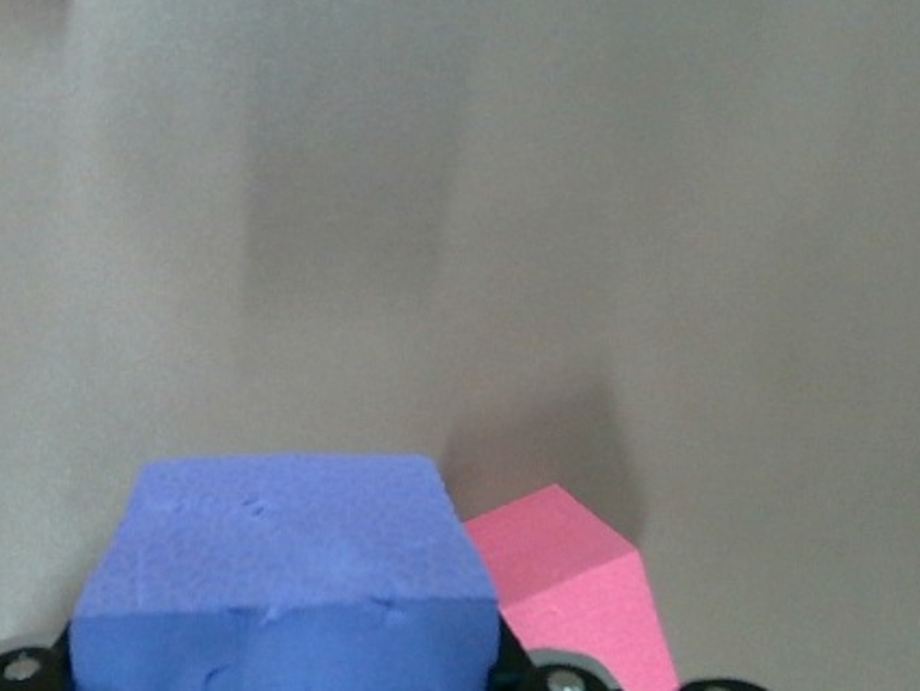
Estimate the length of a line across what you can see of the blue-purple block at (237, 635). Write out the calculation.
Actual span ≈ 5.7 cm
Opposite edges: (72, 635), (497, 635)
Span in pixels = 497 - 72 = 425 px
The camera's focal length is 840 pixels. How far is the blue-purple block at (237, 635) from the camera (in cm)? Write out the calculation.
Distance from the camera = focal length · actual span / span in pixels = 840 · 5.7 / 425 = 11.3 cm
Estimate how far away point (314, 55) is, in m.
0.271
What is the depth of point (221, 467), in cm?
15.2
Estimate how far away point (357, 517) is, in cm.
13.4
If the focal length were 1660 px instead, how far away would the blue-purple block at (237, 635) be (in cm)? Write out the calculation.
Distance from the camera = focal length · actual span / span in pixels = 1660 · 5.7 / 425 = 22.3 cm
